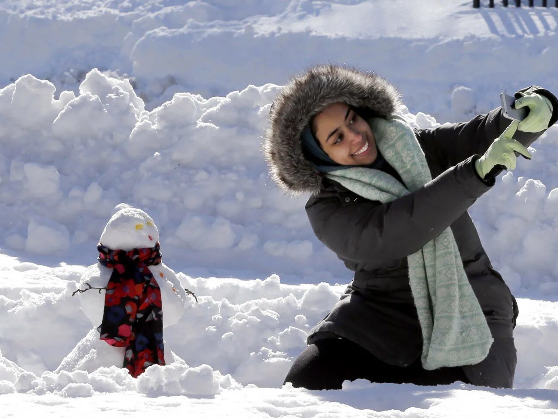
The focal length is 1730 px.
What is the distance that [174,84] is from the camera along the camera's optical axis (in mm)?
20206

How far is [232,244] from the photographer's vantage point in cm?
1127

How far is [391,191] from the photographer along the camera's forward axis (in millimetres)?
5855

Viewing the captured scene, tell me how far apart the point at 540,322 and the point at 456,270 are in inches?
109

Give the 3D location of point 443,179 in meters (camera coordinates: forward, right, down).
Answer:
(5.30, 0.50, -0.09)

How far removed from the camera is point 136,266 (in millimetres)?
7208

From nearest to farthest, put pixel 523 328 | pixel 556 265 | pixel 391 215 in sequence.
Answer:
pixel 391 215 → pixel 523 328 → pixel 556 265

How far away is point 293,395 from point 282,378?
342cm

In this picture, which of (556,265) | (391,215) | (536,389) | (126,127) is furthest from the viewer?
(126,127)

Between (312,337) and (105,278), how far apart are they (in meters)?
1.15

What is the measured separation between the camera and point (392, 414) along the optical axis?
414cm

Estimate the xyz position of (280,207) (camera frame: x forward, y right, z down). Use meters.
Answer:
(11.70, 0.01, -0.01)

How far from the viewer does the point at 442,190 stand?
528 cm

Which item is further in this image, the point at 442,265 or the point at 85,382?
the point at 442,265

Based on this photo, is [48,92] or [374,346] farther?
[48,92]

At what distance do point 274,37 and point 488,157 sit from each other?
16.7 meters

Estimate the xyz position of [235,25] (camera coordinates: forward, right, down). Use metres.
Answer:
(22.66, -0.57, -2.40)

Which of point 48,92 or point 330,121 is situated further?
point 48,92

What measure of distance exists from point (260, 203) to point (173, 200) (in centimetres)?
61

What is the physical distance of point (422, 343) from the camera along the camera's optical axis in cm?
595

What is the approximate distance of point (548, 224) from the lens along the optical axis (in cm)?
1068

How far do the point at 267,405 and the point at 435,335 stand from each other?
1636 mm

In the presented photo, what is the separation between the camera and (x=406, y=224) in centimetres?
546
